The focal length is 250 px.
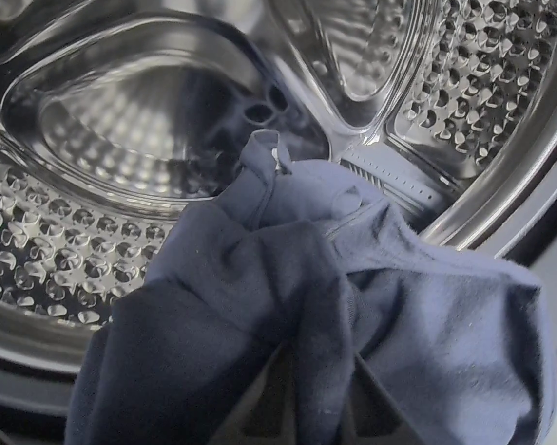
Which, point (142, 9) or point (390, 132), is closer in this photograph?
point (142, 9)

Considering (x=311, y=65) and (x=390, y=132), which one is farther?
(x=390, y=132)

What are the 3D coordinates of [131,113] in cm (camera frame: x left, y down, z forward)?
(15.8, -11.2, 23.7)

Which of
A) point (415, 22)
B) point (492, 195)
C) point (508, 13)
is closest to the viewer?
point (492, 195)

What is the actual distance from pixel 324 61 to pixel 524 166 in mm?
214

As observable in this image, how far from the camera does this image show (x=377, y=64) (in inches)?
10.51

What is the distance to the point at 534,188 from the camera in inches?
3.38

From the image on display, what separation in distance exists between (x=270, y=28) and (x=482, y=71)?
0.713ft

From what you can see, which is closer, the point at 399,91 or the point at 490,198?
the point at 490,198

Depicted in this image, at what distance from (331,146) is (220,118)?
0.138 m

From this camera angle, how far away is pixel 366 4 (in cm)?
20.9

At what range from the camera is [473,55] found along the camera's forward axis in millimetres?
183

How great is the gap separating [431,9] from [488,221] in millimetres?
289

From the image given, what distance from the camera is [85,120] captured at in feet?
0.714

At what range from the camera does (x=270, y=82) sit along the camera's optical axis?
0.240 meters

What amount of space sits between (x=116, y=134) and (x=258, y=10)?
0.186 meters

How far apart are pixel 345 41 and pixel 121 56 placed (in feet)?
0.727

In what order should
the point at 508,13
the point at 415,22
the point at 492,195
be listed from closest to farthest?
the point at 492,195, the point at 508,13, the point at 415,22

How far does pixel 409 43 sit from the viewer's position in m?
0.252

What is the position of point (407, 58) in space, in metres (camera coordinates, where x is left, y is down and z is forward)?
(-0.164, -0.215, 0.264)

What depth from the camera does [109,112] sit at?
0.738 feet

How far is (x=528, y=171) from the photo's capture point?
0.289 ft

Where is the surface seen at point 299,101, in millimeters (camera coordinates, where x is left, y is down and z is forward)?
(-21, -133, 259)
